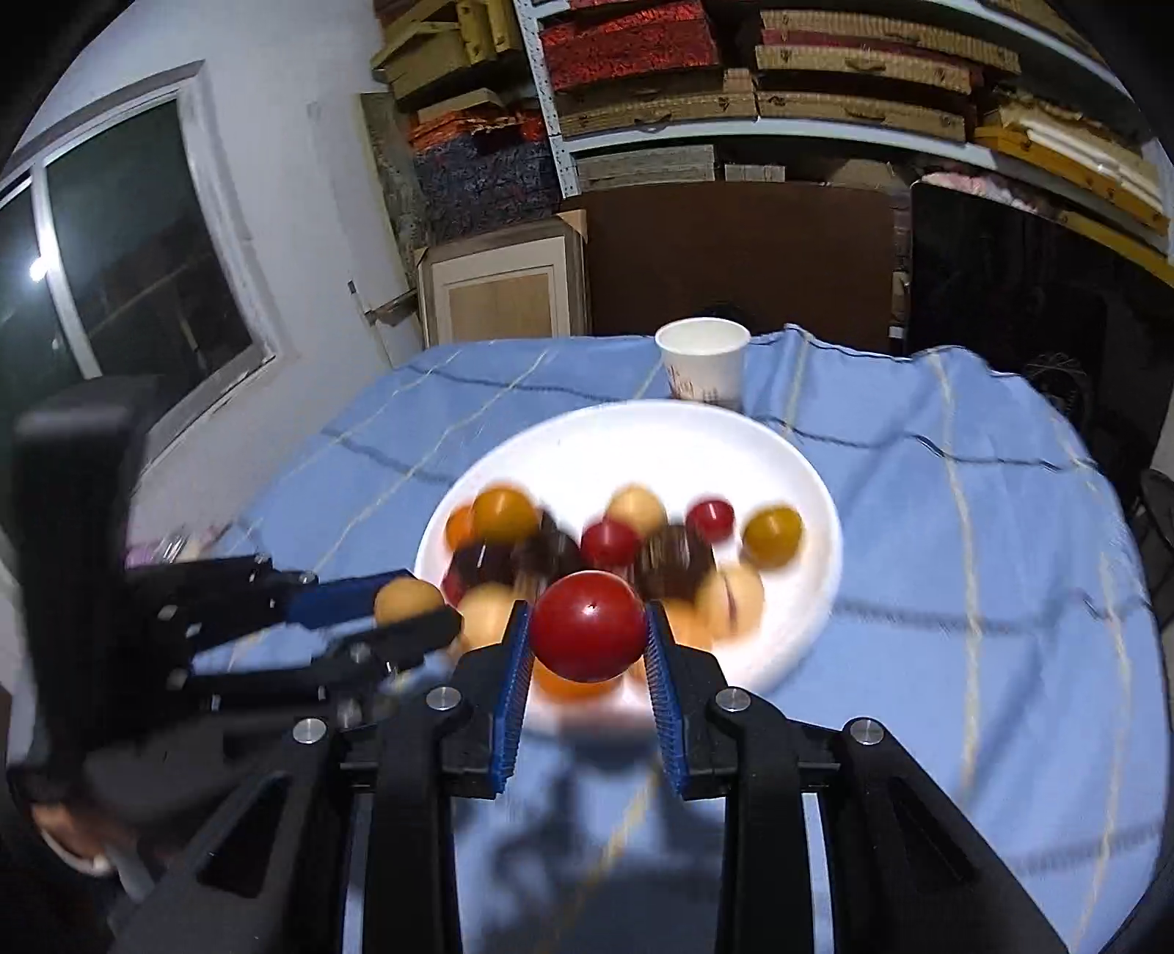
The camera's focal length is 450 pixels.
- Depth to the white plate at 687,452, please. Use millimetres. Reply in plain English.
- From where the picture was taken, the white plate at 687,452 is about 327 millimetres away.
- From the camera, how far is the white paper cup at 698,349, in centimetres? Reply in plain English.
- The estimated depth of the white paper cup at 698,349 from the camera is 30.7 centimetres.
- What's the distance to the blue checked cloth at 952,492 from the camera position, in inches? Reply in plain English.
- The depth of the blue checked cloth at 952,492 is 10.1 inches.
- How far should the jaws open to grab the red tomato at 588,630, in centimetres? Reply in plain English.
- The breadth of the red tomato at 588,630 is about 2.9 centimetres.
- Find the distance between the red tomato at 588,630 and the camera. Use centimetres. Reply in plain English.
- From the viewpoint of this photo, the red tomato at 588,630 is 10.6 centimetres away.
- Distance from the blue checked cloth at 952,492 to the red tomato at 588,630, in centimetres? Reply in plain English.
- Straight-line distance, the red tomato at 588,630 to the blue checked cloth at 952,492: 31.2 centimetres.
